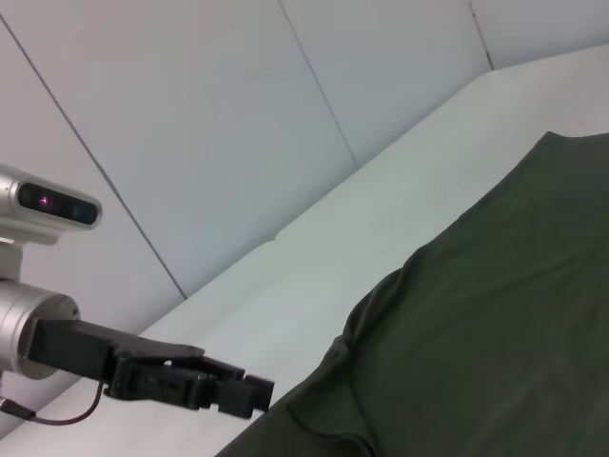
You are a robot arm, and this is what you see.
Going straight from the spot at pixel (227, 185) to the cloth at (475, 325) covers 52.6 cm.
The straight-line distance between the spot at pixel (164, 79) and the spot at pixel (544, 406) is 67.3 cm.
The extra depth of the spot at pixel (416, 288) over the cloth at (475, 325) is 9.1 cm.
